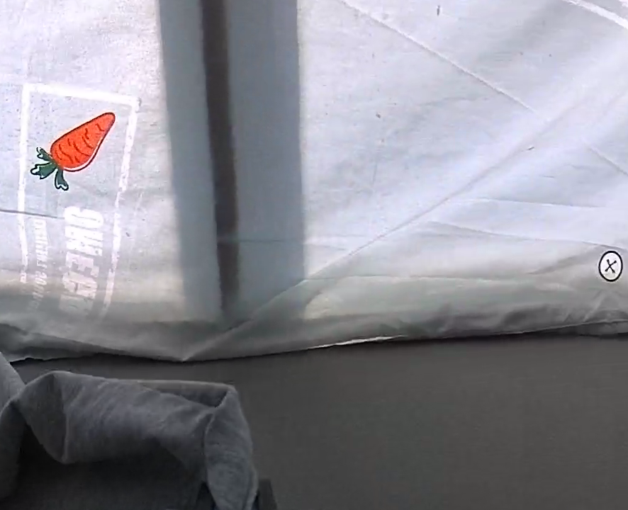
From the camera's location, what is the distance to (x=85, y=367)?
0.346 meters

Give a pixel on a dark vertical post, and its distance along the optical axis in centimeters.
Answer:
(220, 82), 30.9 centimeters

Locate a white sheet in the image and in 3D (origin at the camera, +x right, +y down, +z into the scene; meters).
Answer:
(441, 154), at (0.087, -0.070, 0.349)

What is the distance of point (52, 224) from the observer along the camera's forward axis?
345mm

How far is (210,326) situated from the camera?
1.223 feet

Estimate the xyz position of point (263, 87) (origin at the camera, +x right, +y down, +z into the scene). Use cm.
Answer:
(-2.8, -10.4, 31.3)

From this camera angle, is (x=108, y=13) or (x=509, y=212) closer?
(x=108, y=13)

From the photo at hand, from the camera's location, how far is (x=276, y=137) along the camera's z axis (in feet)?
1.075

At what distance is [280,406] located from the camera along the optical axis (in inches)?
12.55

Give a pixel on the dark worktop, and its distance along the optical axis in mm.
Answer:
(512,437), 296 mm

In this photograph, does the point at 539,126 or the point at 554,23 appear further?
the point at 539,126

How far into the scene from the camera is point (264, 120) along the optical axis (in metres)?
0.322

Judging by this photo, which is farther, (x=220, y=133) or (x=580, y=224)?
(x=580, y=224)

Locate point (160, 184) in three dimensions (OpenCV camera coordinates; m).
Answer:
(-0.099, -0.048, 0.336)

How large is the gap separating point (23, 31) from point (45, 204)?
12.5 cm

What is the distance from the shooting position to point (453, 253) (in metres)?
0.388

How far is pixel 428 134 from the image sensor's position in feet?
1.120

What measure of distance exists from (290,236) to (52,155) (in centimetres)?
17.2

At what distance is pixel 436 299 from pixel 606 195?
0.172 m

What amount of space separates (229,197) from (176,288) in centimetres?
8.1
